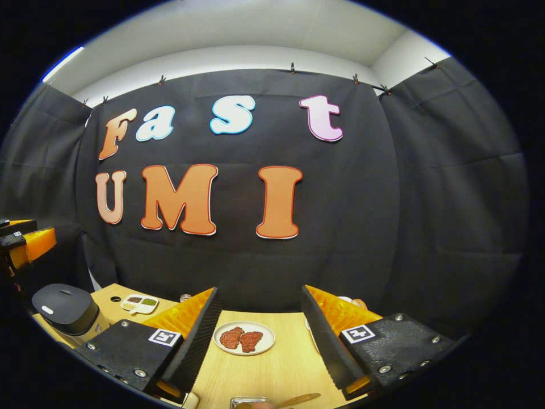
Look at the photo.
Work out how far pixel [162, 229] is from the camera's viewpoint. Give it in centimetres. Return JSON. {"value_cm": 66.1}
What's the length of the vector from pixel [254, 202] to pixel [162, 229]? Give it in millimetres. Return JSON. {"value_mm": 412}
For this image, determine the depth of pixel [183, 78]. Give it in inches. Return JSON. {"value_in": 25.7}
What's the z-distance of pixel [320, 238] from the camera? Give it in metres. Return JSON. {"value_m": 0.694}
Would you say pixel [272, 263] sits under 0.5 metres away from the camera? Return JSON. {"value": false}
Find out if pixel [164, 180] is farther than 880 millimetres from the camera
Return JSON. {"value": false}
